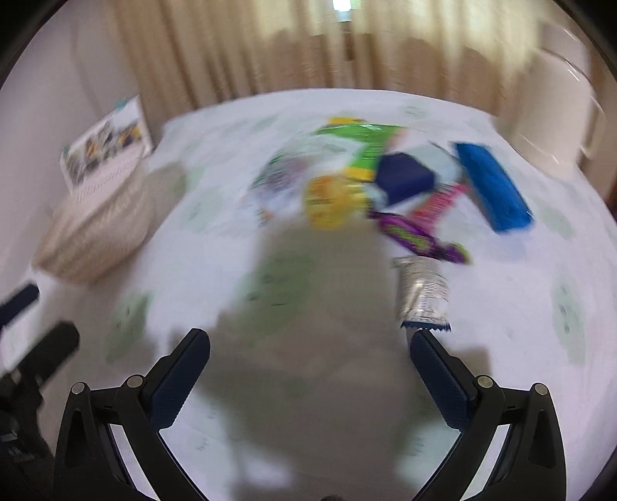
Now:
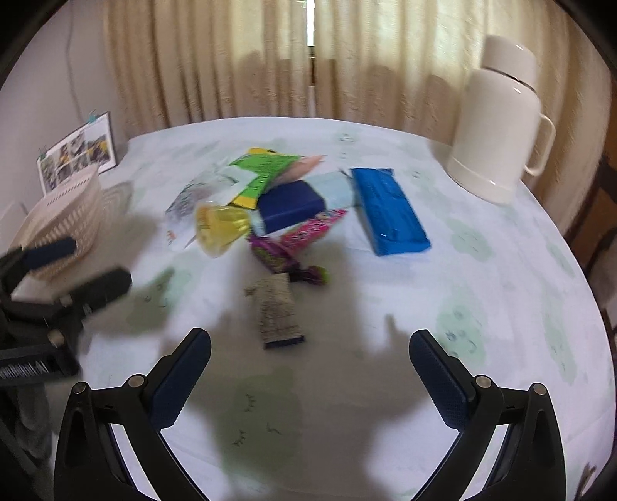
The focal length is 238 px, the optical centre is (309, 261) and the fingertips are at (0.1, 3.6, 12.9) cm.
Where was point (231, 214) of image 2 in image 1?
[351, 186]
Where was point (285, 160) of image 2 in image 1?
[387, 130]
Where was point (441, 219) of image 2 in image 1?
[529, 197]
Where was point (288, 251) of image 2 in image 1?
[425, 228]
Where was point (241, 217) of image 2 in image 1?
[359, 191]
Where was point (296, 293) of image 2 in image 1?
[442, 273]
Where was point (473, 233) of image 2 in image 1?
[556, 211]
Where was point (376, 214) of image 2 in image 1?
[494, 190]
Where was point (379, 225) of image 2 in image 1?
[499, 202]
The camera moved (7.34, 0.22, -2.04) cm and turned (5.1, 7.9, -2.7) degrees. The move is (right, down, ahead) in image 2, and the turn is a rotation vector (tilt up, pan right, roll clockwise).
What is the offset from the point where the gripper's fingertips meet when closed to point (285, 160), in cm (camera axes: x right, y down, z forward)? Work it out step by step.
In image 1: (387, 130)
Lens distortion: too large to triangulate
Estimated depth ≈ 22.4 cm
Right of the camera ≈ -2.3 cm
Down from the camera ≈ -10.1 cm
Offset = (right, down, depth) - fingertips = (-2.3, -10.1, 22.4) - (0.1, 3.6, 12.9) = (-2.4, -13.7, 9.5) cm
Is that point where the fingertips would close? no
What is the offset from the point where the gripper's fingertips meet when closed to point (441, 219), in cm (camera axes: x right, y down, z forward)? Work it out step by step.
In image 1: (529, 197)
Lens distortion: too large to triangulate
Estimated depth ≈ 22.0 cm
Right of the camera ≈ 14.0 cm
Down from the camera ≈ -4.4 cm
Offset = (right, down, depth) - fingertips = (14.0, -4.4, 22.0) - (0.1, 3.6, 12.9) = (13.9, -8.0, 9.1) cm
Is that point where the fingertips would close? no
